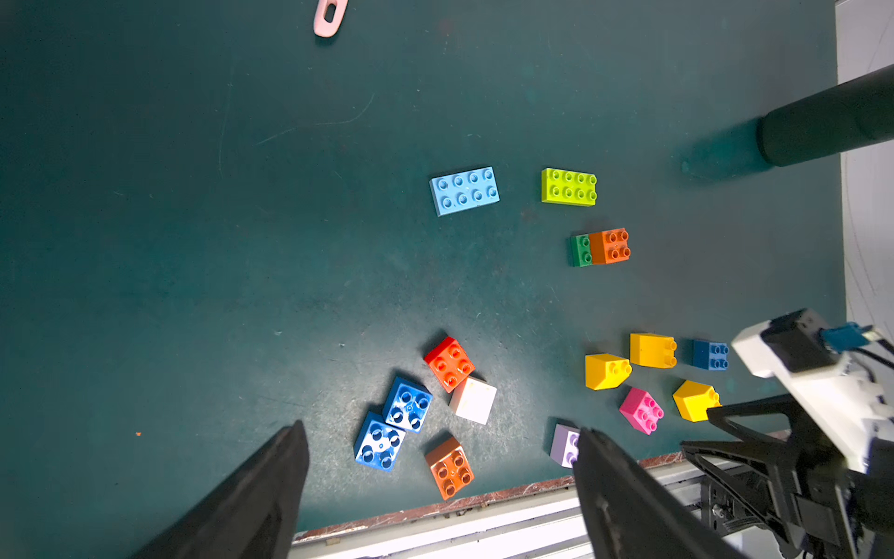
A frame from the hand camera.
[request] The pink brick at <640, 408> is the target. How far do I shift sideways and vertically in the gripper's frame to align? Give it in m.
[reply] Right by 0.215 m / down by 0.188 m
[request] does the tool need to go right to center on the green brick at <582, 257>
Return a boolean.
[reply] True
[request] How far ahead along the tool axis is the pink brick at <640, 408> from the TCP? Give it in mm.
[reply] ~176 mm
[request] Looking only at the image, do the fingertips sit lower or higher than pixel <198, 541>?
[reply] Higher
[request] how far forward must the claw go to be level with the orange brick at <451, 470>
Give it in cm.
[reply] ~10.8 cm
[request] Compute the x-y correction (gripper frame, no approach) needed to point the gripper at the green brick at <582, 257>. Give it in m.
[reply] Right by 0.147 m / down by 0.047 m
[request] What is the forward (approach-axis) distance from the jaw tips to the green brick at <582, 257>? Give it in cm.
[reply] ~23.7 cm
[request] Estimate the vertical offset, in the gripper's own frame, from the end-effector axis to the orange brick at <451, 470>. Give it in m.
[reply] Down by 0.180 m
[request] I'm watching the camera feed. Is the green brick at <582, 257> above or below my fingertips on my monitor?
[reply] Above
